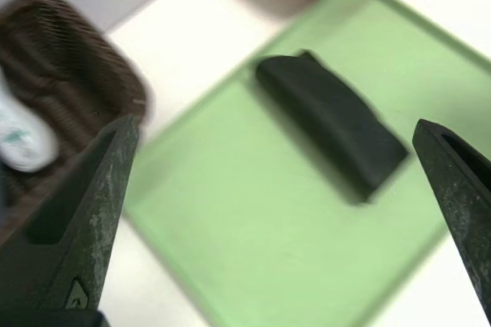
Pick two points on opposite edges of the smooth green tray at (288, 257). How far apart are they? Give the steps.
Physical size ≈ 26.6 cm
Edges: (228, 79), (424, 255)
Size in the image = √((424 - 228)² + (255 - 79)²) = 263 px
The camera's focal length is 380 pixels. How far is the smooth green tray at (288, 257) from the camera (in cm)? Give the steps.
Depth = focal length × physical size / size in the image = 380 × 26.6 / 263 = 38.4 cm
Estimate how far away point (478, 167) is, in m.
0.097
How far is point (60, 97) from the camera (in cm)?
43.4
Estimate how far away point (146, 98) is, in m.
0.322
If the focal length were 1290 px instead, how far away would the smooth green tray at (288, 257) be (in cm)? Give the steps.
Depth = focal length × physical size / size in the image = 1290 × 26.6 / 263 = 130.5 cm
